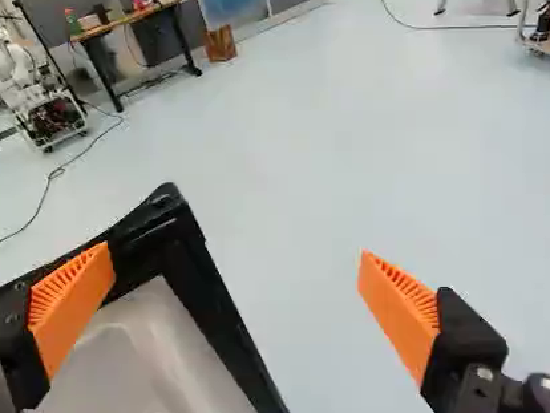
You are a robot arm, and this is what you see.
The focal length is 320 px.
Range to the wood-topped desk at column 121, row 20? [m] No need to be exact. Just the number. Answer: 2.6
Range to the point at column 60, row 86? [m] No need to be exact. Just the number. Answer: 2.4
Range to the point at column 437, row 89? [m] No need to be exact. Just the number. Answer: 1.9
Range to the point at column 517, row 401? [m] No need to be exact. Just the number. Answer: 0.1
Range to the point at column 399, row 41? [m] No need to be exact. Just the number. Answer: 2.6
